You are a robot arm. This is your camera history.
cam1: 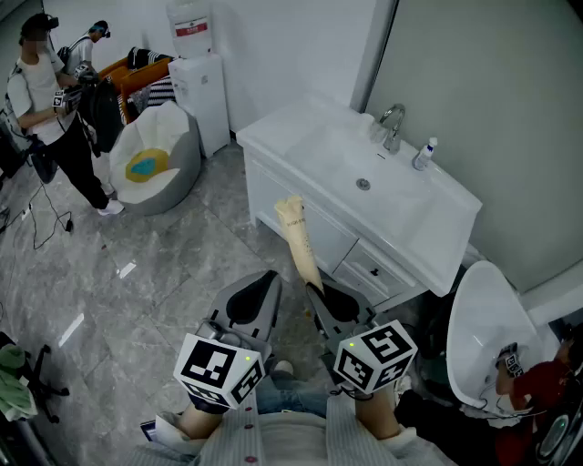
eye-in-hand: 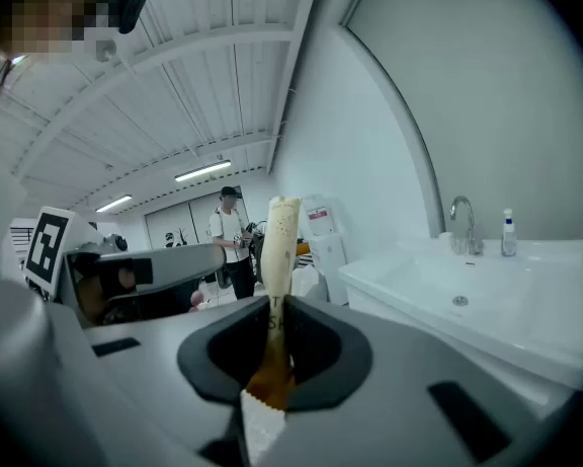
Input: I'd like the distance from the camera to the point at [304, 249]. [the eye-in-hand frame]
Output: 2.30 m
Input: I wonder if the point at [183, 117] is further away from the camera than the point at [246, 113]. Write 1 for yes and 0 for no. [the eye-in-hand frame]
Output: 0
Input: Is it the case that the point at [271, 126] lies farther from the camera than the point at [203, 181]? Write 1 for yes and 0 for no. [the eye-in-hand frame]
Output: 0
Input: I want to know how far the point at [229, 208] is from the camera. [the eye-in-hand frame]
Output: 1.51 m
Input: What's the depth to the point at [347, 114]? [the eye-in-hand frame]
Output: 0.96 m
